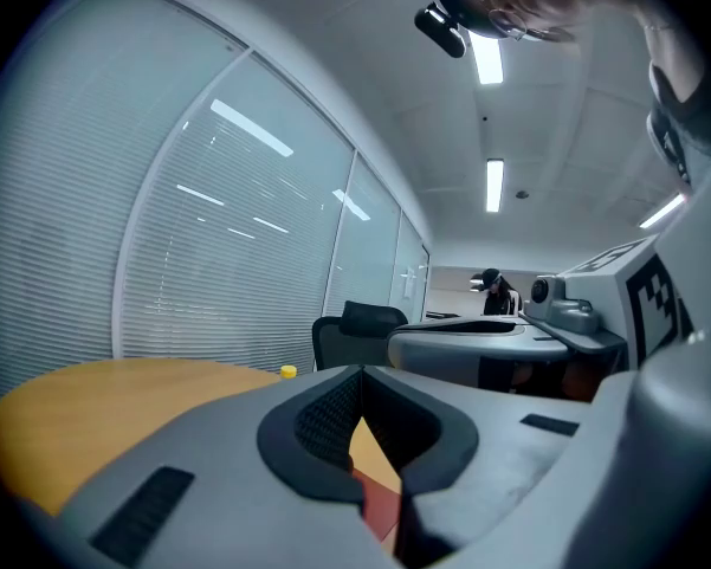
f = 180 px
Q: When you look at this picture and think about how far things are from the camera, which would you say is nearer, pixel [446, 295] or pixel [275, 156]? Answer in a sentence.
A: I'd say pixel [275, 156].
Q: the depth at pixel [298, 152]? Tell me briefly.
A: Somewhere near 35.5 inches.
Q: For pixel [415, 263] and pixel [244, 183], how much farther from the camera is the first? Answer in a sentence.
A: The gap is 85.1 inches.
